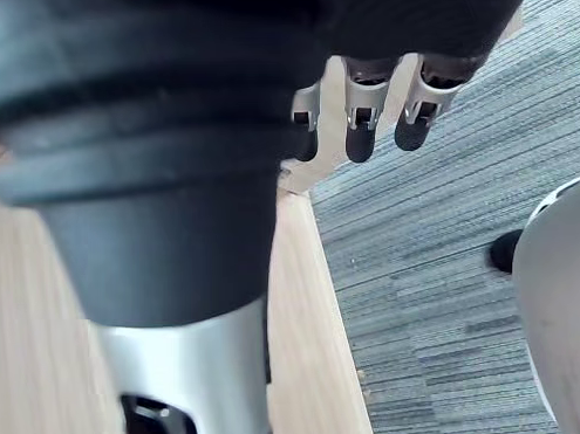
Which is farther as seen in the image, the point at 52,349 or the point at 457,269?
the point at 457,269

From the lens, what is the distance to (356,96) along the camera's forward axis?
144 millimetres

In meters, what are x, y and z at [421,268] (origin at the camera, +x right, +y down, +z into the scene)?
(0.226, 0.089, 0.595)

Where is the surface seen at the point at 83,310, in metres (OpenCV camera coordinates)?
(-0.035, 0.016, 0.061)

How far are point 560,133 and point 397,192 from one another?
247 mm

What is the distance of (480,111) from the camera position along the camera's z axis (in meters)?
0.557

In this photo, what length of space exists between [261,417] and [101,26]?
6.6 centimetres

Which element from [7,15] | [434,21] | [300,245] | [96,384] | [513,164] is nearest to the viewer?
[7,15]

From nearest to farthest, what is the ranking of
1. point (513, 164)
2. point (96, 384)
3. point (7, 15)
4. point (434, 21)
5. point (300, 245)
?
point (7, 15) → point (434, 21) → point (96, 384) → point (513, 164) → point (300, 245)

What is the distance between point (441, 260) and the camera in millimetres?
580

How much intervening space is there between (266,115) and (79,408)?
12.44 inches

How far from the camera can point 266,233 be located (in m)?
0.061

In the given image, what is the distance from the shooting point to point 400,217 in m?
0.624

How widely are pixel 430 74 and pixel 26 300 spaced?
373 millimetres

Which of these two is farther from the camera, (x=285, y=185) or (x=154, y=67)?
(x=285, y=185)

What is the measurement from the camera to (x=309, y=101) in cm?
15.1

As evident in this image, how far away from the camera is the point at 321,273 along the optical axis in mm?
662

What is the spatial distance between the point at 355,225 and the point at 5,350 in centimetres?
52.8

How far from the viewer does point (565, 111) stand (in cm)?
49.4

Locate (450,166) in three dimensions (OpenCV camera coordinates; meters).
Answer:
(0.264, -0.083, 0.576)

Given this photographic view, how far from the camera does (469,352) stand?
53.9cm

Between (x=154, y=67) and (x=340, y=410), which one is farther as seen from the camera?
(x=340, y=410)

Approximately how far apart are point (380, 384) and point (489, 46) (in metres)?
0.630
